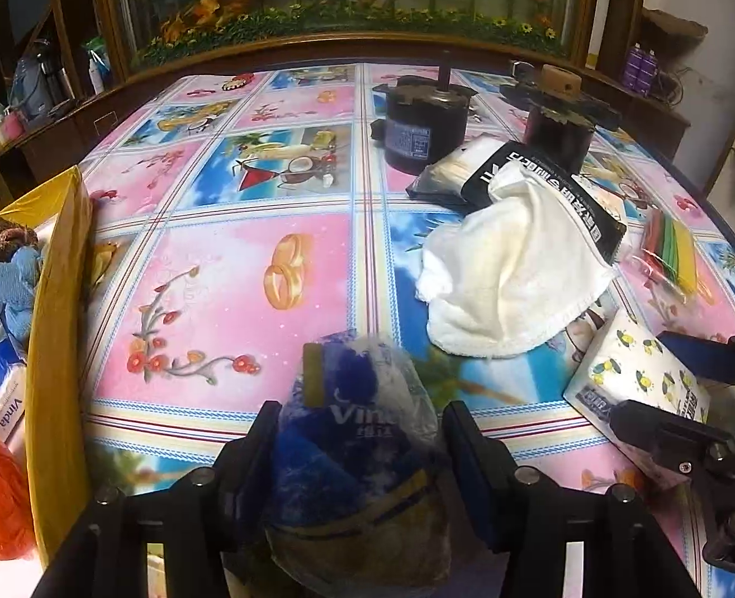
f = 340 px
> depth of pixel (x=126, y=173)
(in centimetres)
About 27cm.
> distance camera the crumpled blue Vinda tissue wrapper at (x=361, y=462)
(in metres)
About 0.08m.
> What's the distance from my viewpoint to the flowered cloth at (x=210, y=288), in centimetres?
About 17cm.
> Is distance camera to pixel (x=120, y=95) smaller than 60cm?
No.
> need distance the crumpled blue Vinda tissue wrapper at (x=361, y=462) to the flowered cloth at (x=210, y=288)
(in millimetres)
About 127mm.
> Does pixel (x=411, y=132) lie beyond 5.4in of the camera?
Yes.
